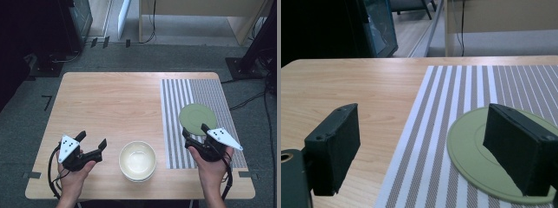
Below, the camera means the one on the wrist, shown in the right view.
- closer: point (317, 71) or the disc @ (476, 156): The disc @ (476, 156)
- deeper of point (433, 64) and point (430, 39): Point (430, 39)
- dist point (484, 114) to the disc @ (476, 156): 3.4 in
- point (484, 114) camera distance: 12.4 in
